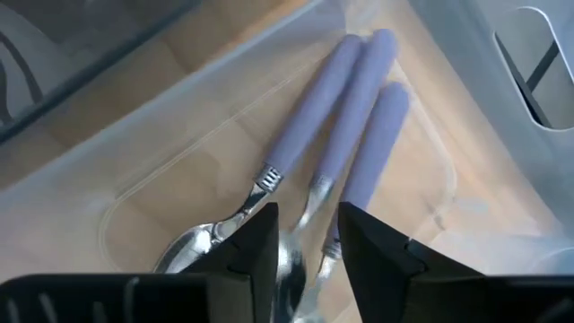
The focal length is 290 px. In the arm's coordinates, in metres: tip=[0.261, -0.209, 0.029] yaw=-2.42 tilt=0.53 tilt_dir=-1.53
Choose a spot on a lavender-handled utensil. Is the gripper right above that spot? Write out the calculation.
Lavender-handled utensil: at (391, 107)
Spot straight below the gripper: (285, 205)
Offset right in the image ≈ 0.056 m
Offset up in the image ≈ 0.050 m
Image right, in the arm's axes = (cos(yaw), sin(yaw)) = (cos(-2.42), sin(-2.42)) = (-0.751, -0.661)
Image up, in the arm's axes = (-sin(yaw), cos(yaw)) = (0.661, -0.751)
Move = offset right × image right + offset up × image up = 0.056 × (-0.751, -0.661) + 0.050 × (0.661, -0.751) = (-0.009, -0.075) m
New position = tip + move = (0.261, -0.209) + (-0.009, -0.075) = (0.252, -0.284) m
Distance to move = √((-0.009)² + (-0.075)²) = 0.076 m
Lined up (within 0.02 m)? 0.076 ≥ 0.02, so no
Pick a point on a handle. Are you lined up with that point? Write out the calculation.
Handle: at (308, 119)
Spot straight below the gripper: (285, 205)
Offset right in the image ≈ 0.009 m
Offset up in the image ≈ 0.041 m
Image right, in the arm's axes = (cos(yaw), sin(yaw)) = (cos(-2.42), sin(-2.42)) = (-0.751, -0.661)
Image up, in the arm's axes = (-sin(yaw), cos(yaw)) = (0.661, -0.751)
Move = offset right × image right + offset up × image up = 0.009 × (-0.751, -0.661) + 0.041 × (0.661, -0.751) = (0.020, -0.037) m
New position = tip + move = (0.261, -0.209) + (0.020, -0.037) = (0.281, -0.246) m
Distance to move = √(0.020² + (-0.037)²) = 0.042 m
Lined up (within 0.02 m)? 0.042 ≥ 0.02, so no
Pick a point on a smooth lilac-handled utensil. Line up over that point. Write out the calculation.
Smooth lilac-handled utensil: at (194, 243)
Spot straight below the gripper: (285, 205)
Offset right in the image ≈ -0.041 m
Offset up in the image ≈ -0.015 m
Image right, in the arm's axes = (cos(yaw), sin(yaw)) = (cos(-2.42), sin(-2.42)) = (-0.751, -0.661)
Image up, in the arm's axes = (-sin(yaw), cos(yaw)) = (0.661, -0.751)
Move = offset right × image right + offset up × image up = -0.041 × (-0.751, -0.661) + (-0.015) × (0.661, -0.751) = (0.021, 0.038) m
New position = tip + move = (0.261, -0.209) + (0.021, 0.038) = (0.282, -0.171) m
Distance to move = √(0.021² + 0.038²) = 0.043 m
Lined up before the move (within 0.02 m)? 0.043 ≥ 0.02, so no
